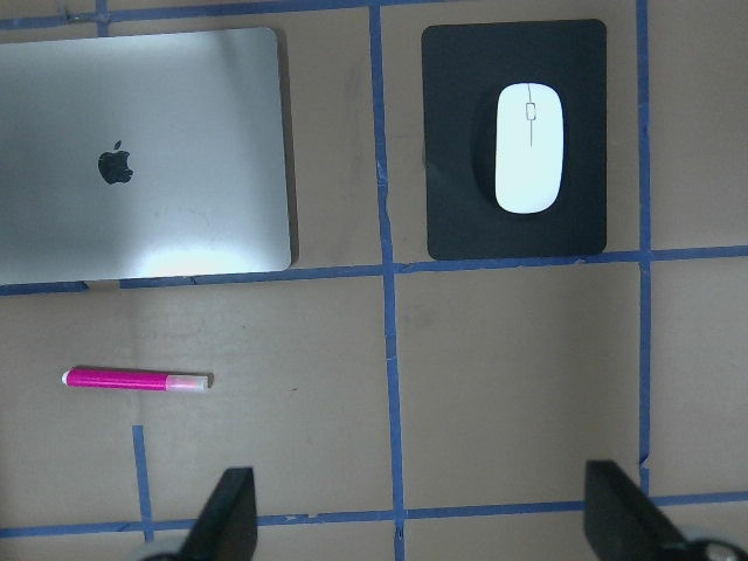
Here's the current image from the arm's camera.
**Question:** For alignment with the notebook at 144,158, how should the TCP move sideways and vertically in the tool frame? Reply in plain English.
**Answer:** About 22.2 centimetres to the left and 13.1 centimetres up.

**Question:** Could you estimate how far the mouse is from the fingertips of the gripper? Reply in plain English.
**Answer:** Looks like 39.0 centimetres.

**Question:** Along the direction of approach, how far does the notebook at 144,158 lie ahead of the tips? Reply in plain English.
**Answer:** That'd be 34.6 centimetres.

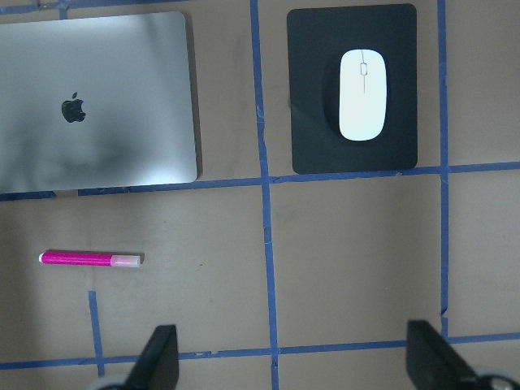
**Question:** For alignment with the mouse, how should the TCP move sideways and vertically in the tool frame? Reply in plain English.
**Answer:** About 11.3 centimetres to the right and 18.1 centimetres up.

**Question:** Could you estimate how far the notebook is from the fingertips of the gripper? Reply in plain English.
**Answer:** Looks like 43.0 centimetres.

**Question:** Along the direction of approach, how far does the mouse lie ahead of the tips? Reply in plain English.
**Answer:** That'd be 32.8 centimetres.

